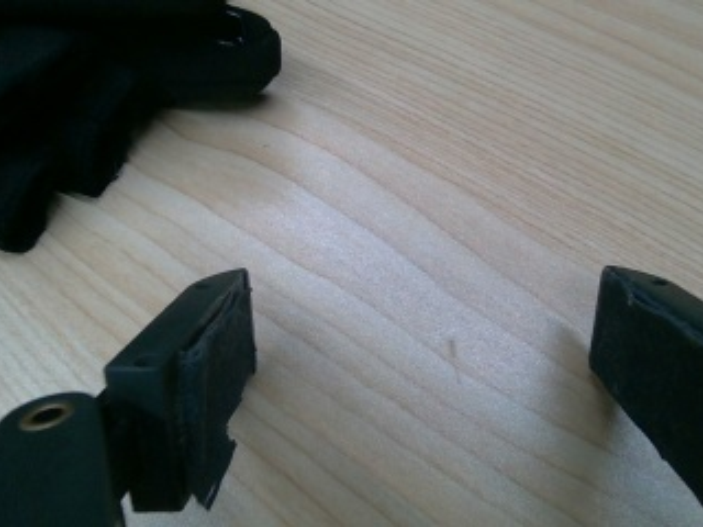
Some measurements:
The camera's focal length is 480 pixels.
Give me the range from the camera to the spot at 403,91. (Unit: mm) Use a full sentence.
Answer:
The spot at 403,91 lies at roughly 145 mm from the camera.
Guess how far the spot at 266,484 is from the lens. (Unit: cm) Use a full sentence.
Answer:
The depth of the spot at 266,484 is 9.3 cm.
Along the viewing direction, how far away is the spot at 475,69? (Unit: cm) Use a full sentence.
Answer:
Seen from the camera, the spot at 475,69 lies at a depth of 14.9 cm.
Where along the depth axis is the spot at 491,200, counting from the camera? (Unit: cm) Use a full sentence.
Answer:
The distance between the lens and the spot at 491,200 is 12.3 cm.
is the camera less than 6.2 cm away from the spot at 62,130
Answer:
no
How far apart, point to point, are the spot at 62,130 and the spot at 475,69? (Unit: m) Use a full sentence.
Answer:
The spot at 62,130 and the spot at 475,69 are 0.117 m apart.
